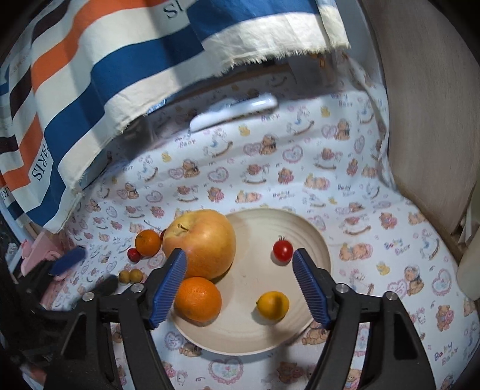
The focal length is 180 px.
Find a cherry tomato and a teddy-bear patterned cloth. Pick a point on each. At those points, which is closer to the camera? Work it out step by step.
Cherry tomato: pixel (283, 250), depth ≈ 19.9 cm
Teddy-bear patterned cloth: pixel (270, 167), depth ≈ 31.2 cm
Compare the depths: 19.9 < 31.2
Answer: cherry tomato
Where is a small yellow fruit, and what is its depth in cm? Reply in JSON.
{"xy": [273, 305], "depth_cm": 14.3}
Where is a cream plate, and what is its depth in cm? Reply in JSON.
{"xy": [312, 236], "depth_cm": 20.4}
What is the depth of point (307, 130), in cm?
26.2
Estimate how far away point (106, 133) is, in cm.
22.6
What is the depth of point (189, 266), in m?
0.17
